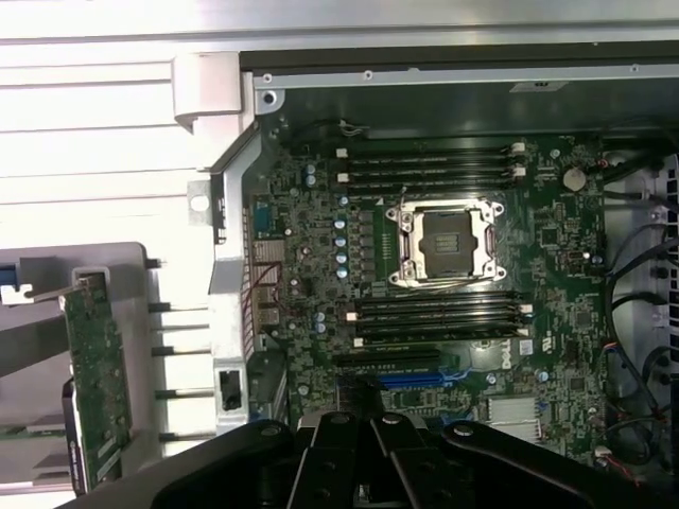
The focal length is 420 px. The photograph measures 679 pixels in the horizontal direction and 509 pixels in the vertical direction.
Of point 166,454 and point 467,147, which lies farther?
point 166,454

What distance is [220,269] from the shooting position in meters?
0.217

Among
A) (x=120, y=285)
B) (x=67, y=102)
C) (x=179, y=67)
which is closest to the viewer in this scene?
(x=179, y=67)

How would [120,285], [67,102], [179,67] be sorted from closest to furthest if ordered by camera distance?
1. [179,67]
2. [120,285]
3. [67,102]

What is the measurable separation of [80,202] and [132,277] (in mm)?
84

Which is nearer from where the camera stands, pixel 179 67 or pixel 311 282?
pixel 179 67

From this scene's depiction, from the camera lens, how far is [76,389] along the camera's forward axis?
0.955 feet

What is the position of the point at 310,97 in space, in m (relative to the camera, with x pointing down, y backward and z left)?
(-0.086, -0.220, 0.015)

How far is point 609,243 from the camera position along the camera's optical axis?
14.51 inches

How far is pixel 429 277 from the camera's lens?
357 millimetres

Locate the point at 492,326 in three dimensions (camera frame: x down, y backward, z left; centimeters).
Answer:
(5.8, -35.9, -13.3)

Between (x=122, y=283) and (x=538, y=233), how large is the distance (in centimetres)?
35.8

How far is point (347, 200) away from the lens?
351 mm

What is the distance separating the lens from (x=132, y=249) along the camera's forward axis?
368mm

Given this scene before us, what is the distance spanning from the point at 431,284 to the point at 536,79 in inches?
7.26

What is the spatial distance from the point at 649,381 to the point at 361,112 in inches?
13.55

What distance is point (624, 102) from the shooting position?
28.2 cm

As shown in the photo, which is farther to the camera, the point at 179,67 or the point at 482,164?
the point at 482,164

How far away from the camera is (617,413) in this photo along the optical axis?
0.365 meters

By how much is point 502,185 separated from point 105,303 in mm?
341

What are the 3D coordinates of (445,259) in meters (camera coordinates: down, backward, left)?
(0.000, -0.357, -0.091)

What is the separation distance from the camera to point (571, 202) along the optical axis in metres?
0.362

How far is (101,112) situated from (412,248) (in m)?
0.299
